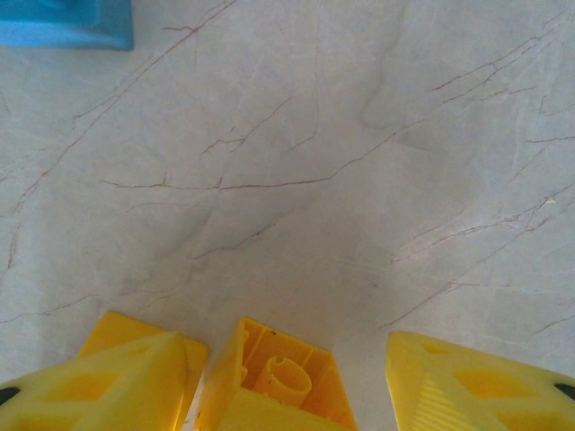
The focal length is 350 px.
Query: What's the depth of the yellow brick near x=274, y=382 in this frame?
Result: 9.0 centimetres
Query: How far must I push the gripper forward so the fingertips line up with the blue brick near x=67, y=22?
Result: 0.9 centimetres
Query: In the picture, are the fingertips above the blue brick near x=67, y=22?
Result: no
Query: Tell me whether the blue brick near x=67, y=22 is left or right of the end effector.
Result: left
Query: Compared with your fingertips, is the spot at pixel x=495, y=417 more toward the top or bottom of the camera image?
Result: bottom
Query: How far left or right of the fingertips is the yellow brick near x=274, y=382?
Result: left: 0.3 centimetres
